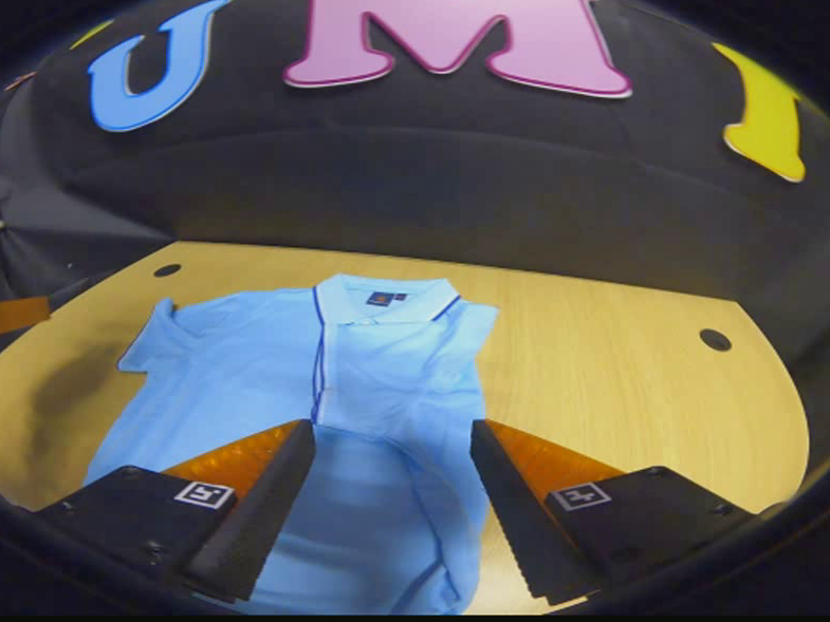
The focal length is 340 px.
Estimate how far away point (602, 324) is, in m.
0.367
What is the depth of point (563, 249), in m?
0.427
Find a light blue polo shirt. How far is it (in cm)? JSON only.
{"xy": [343, 353], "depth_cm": 31.7}
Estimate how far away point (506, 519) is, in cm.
8.8
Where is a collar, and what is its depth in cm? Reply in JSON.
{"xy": [422, 308], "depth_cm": 38.9}
